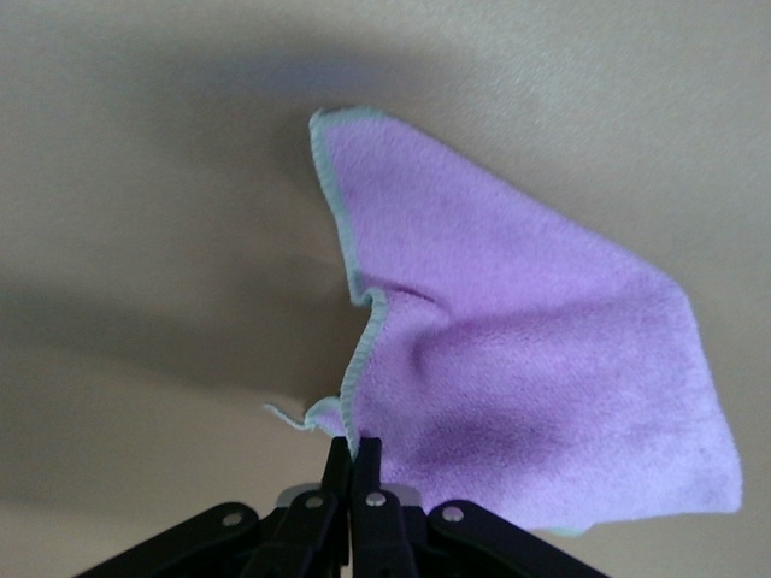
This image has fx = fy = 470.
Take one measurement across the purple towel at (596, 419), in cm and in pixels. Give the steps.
Real span ≈ 17.8 cm
Endpoints: (348, 276), (740, 502)
Span in pixels = sqrt((740 - 348)^2 + (502 - 276)^2) = 452 px
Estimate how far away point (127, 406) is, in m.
0.195
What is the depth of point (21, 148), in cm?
15.3
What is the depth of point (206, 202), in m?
0.161
